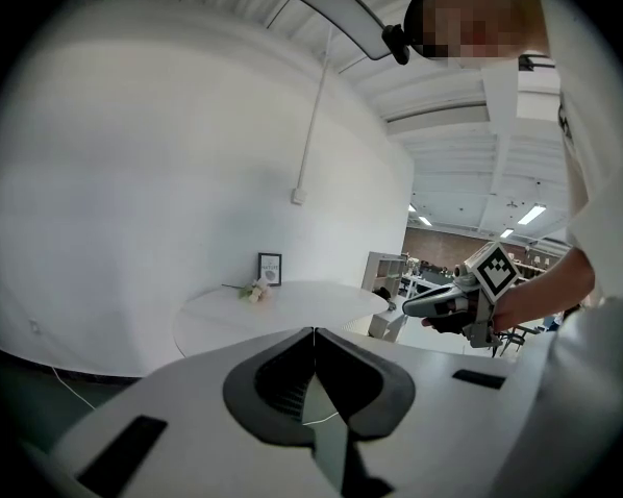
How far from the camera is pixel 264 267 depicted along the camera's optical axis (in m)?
0.931

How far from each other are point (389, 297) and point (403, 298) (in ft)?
1.745

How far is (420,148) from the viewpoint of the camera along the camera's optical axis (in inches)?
67.90

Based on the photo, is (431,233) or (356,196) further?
(431,233)

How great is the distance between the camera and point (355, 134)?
120.0 cm

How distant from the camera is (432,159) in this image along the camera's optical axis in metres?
1.859

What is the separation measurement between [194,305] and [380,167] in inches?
75.78

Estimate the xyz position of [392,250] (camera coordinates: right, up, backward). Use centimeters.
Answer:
(112.2, -2.0, -203.3)

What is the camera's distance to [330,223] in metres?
1.224

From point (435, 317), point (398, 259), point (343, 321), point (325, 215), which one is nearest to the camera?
point (435, 317)

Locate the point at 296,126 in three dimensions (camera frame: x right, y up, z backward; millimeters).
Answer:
(-104, 798, -875)

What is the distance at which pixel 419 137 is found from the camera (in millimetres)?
1510

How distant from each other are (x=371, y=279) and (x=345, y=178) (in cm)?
108.4

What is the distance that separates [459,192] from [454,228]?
298.9 centimetres

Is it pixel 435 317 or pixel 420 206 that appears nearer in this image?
pixel 435 317

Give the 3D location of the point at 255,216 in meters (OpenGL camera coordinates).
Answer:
(-0.318, 0.187, -0.864)

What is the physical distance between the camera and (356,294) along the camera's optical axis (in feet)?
3.541

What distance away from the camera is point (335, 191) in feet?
3.893

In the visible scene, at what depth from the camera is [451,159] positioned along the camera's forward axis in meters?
1.671

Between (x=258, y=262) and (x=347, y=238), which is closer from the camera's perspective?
(x=258, y=262)

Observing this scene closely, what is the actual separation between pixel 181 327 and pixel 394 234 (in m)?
2.268

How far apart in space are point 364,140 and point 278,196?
1.058 m

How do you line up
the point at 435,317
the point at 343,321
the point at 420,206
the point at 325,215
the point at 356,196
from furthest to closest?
1. the point at 420,206
2. the point at 356,196
3. the point at 325,215
4. the point at 343,321
5. the point at 435,317
